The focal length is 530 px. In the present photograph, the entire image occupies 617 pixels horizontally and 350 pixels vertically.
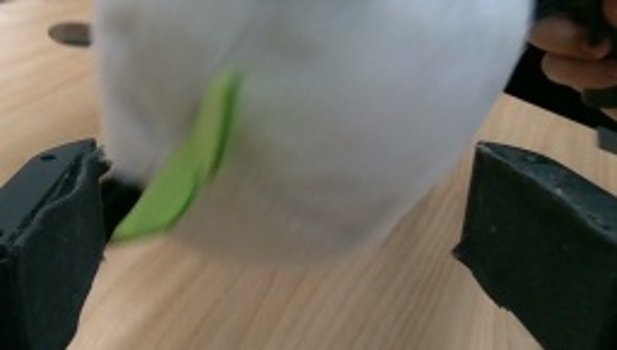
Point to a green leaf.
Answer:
[191,160]

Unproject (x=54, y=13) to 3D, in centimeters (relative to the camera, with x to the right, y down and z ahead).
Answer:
(-22.8, -14.6, 43.9)

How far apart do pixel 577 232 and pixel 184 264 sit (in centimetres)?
21.6

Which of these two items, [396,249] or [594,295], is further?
[396,249]

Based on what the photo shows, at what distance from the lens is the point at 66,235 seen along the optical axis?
7.4 centimetres

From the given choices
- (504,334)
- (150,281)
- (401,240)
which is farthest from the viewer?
(401,240)

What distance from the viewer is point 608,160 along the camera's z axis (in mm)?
498

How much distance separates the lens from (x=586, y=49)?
255 millimetres

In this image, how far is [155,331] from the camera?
0.229 metres

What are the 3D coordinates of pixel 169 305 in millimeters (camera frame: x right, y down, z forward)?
(-66, 62, 242)

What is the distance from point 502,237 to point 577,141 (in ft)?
1.549

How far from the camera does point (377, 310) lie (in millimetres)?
280

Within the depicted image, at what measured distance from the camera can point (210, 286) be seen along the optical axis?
0.849ft

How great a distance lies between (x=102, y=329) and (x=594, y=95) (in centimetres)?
26.2

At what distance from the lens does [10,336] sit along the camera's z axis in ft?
0.204

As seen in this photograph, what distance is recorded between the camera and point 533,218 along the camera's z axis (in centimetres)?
8.5

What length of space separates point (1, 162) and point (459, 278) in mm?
273

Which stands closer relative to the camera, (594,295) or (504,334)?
(594,295)
